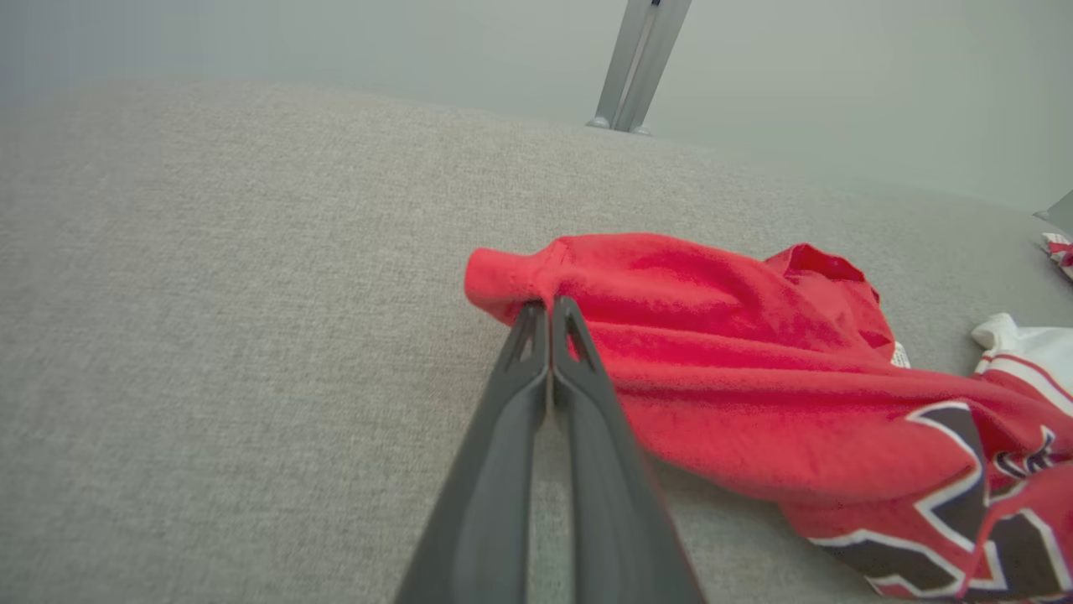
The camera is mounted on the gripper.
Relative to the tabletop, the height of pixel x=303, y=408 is 0.000 m.
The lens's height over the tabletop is 0.152 m.
